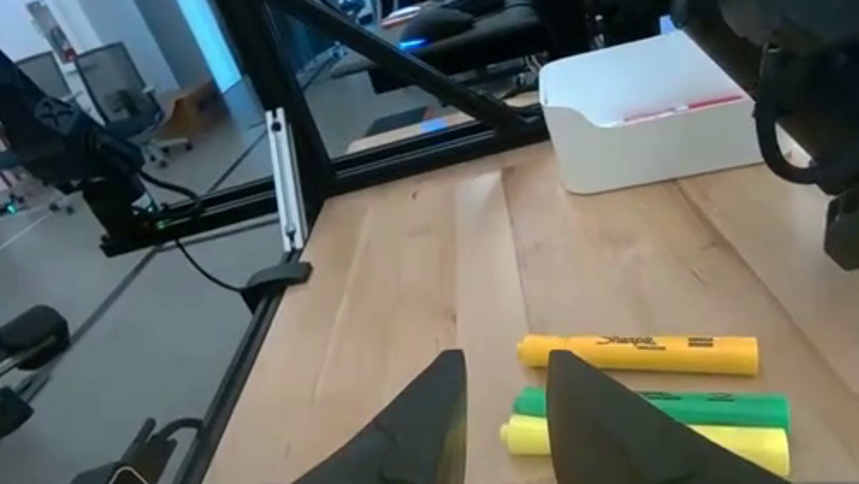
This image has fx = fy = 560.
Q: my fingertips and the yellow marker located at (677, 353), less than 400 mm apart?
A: Yes
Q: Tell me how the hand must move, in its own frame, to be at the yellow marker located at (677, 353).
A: Right 99 mm, down 76 mm, forward 151 mm
